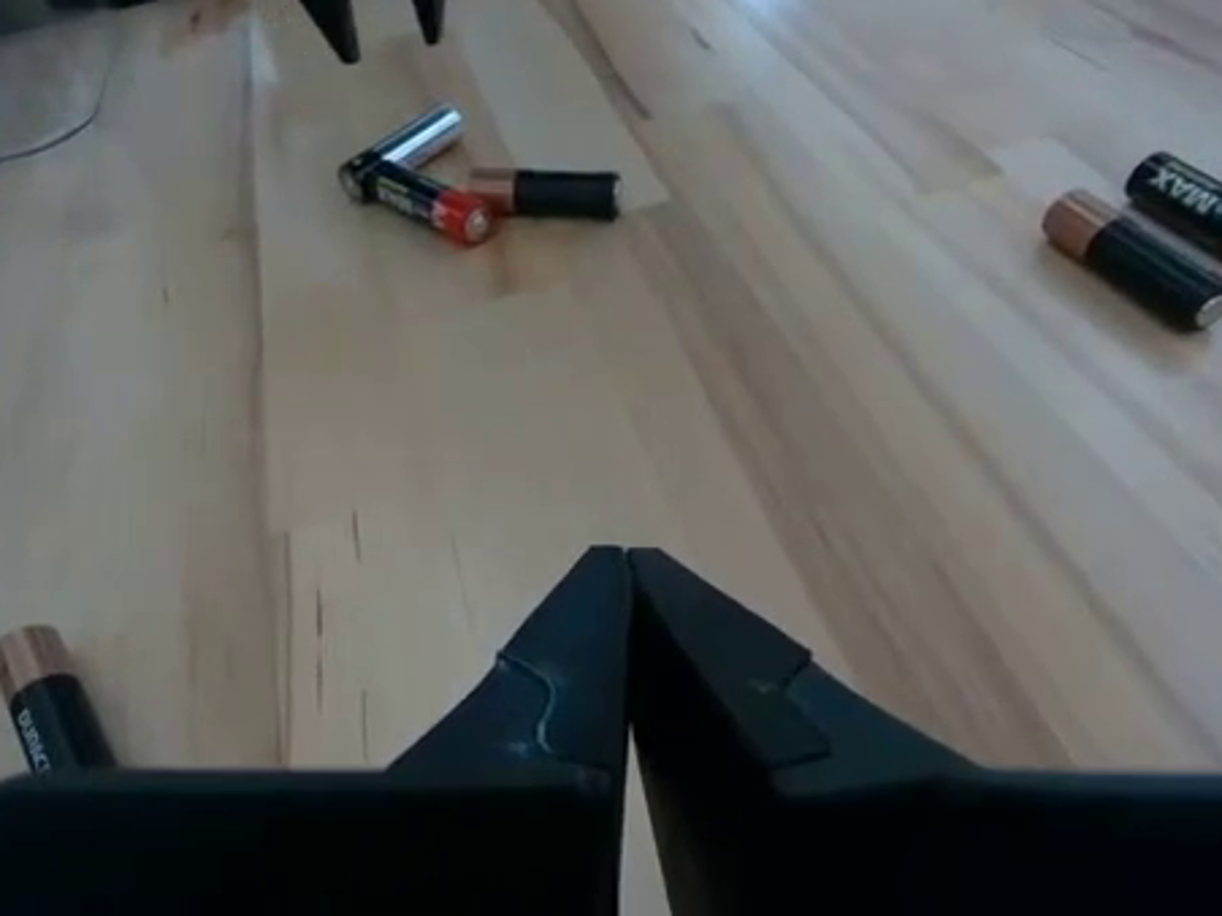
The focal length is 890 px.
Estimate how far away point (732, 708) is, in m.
0.066
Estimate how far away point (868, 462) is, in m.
0.200
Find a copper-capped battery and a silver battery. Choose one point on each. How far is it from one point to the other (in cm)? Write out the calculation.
Copper-capped battery: pixel (1185, 294), depth ≈ 20.8 cm
Silver battery: pixel (421, 142), depth ≈ 30.8 cm
Offset across the image ≈ 20.6 cm
Depth offset = 30.8 − 20.8 = 10.0 cm
Distance = √(offset across the image² + depth offset²) = √(20.6² + 10.0²) = 22.9 cm
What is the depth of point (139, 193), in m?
0.335
